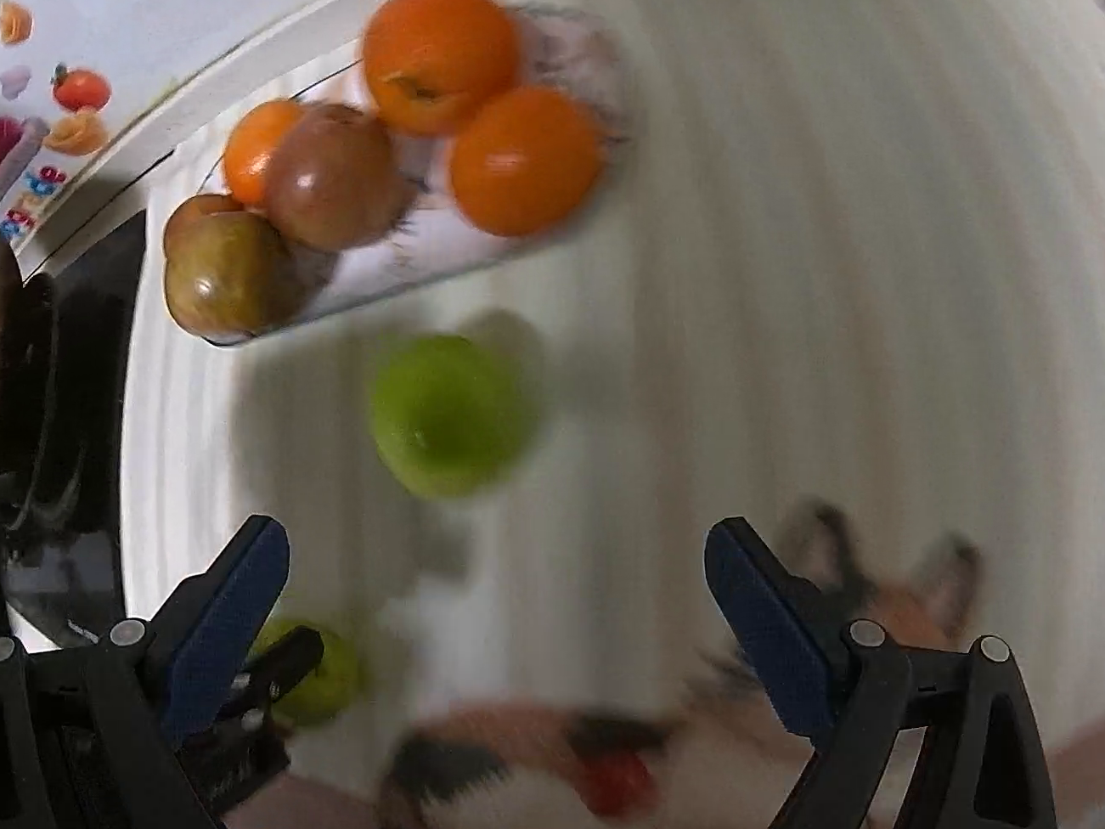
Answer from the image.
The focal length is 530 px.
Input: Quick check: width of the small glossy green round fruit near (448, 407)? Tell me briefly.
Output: About 6 cm, judging by the image.
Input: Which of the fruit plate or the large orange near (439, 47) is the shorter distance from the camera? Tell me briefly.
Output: the large orange
